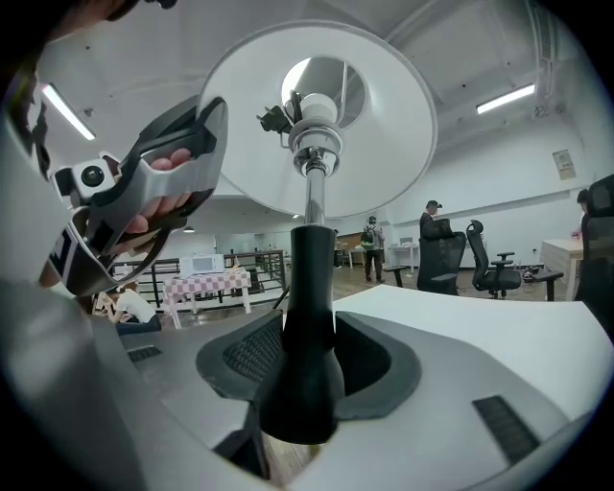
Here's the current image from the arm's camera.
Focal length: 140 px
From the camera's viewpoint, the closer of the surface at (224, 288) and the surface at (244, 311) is the surface at (224, 288).
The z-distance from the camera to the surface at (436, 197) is nine feet.
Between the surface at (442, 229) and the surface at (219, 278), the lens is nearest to the surface at (442, 229).
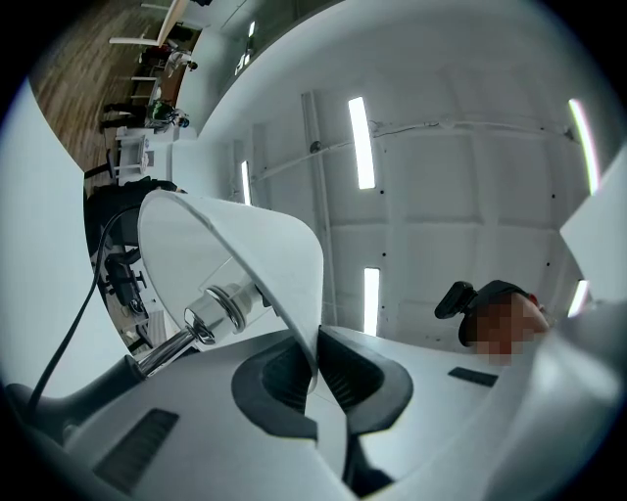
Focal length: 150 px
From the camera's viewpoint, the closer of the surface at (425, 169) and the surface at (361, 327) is the surface at (425, 169).
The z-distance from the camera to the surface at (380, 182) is seven feet.
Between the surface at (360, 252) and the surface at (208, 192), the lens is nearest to the surface at (360, 252).
